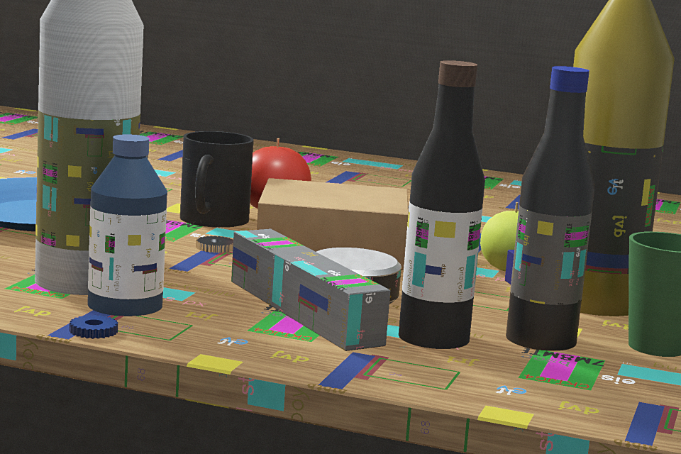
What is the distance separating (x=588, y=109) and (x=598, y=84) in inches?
0.98

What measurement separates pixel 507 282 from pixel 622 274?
0.13 meters

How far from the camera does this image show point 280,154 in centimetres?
156.3

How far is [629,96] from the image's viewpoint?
1.25m

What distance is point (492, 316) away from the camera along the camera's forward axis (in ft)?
4.16

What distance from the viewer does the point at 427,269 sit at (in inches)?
45.46

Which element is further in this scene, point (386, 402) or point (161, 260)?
point (161, 260)

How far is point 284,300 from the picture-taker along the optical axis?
4.029 ft

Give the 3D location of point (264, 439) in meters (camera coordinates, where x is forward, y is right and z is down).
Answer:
(2.112, -0.112, 0.315)

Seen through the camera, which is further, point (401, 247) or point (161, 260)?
point (401, 247)

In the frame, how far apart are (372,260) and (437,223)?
0.16 metres

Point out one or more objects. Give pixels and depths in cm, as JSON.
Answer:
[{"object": "gear", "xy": [93, 326], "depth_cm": 113.8}, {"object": "mug", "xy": [216, 179], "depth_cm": 149.6}]

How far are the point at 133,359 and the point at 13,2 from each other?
1.12 m

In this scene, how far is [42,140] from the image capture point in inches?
48.30

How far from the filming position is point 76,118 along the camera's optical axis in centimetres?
120.5

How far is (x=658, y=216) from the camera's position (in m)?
1.72

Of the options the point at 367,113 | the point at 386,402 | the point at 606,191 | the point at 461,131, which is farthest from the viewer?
the point at 367,113

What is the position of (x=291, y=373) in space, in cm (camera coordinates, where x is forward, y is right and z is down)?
(108.6, -3.7, 11.2)
